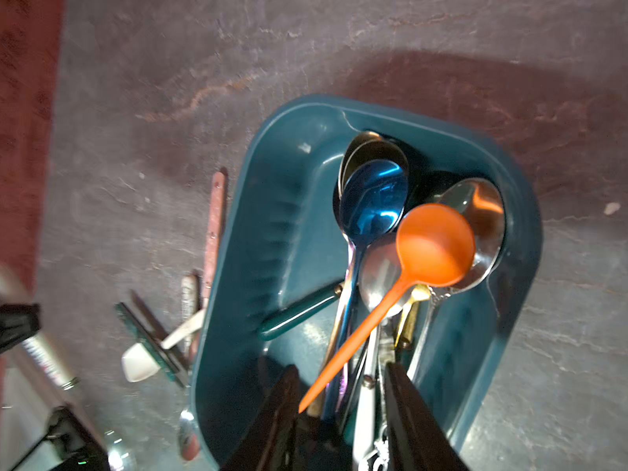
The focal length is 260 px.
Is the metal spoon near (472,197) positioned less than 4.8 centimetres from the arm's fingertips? Nope
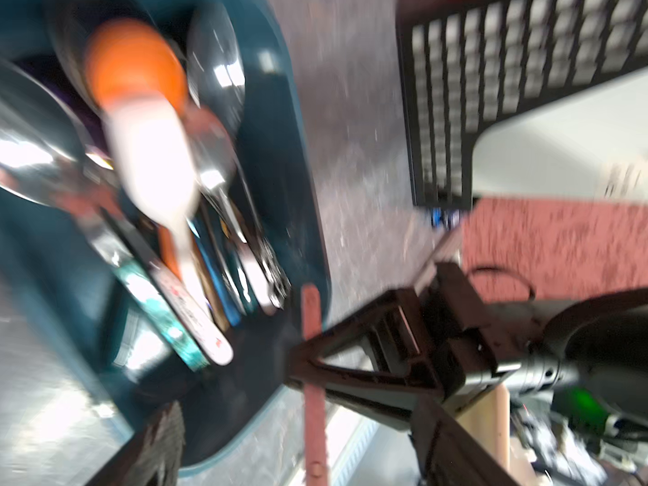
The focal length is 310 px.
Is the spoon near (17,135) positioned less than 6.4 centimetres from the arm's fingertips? Nope
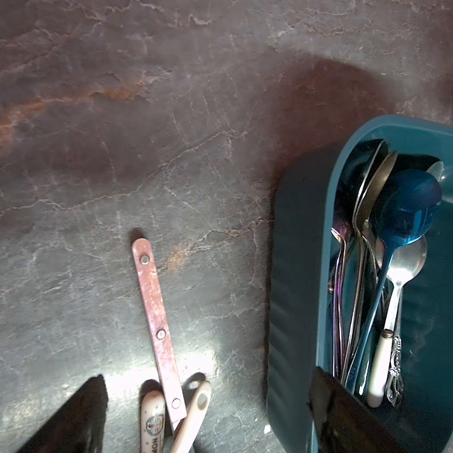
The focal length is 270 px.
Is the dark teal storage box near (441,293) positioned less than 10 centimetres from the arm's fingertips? Nope
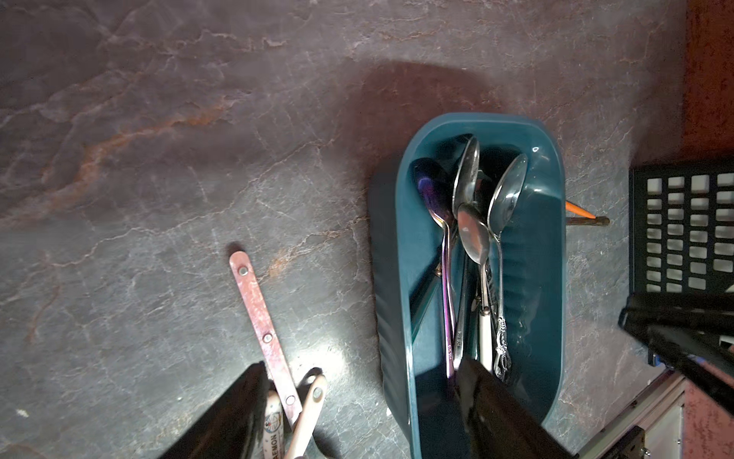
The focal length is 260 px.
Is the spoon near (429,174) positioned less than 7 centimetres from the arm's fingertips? Nope
